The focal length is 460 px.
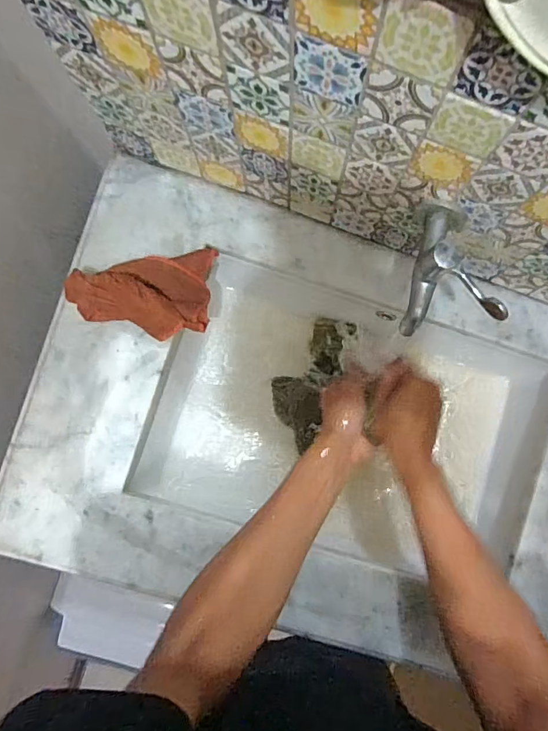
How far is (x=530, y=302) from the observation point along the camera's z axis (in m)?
0.513

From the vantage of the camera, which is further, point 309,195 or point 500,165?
point 309,195

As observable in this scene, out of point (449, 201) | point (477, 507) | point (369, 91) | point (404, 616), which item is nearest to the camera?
point (369, 91)

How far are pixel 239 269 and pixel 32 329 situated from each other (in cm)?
26.2

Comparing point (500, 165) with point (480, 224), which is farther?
point (480, 224)

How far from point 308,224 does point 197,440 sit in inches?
12.65

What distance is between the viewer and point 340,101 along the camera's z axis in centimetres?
32.7

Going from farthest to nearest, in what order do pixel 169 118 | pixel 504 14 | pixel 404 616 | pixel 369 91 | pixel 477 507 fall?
pixel 477 507 → pixel 404 616 → pixel 169 118 → pixel 369 91 → pixel 504 14

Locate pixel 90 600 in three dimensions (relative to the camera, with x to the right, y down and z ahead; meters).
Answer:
(-0.362, 0.472, 0.935)

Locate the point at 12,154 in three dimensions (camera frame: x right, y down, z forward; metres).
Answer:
(-0.244, -0.197, 0.481)

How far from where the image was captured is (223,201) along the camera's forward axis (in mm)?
536

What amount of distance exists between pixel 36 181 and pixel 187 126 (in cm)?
18.4

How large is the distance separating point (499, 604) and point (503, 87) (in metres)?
0.392

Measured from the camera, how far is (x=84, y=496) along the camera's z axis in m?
0.512

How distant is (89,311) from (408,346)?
1.353 ft

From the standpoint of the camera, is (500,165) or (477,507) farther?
(477,507)

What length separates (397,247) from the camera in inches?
20.19

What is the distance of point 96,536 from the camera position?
0.510 metres

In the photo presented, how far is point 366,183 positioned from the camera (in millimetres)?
414

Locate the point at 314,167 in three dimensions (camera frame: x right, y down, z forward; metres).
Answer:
(0.039, -0.178, 0.424)

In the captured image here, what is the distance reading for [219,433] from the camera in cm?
65.0

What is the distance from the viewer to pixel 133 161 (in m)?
0.546

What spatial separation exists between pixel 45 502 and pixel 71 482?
0.112 feet
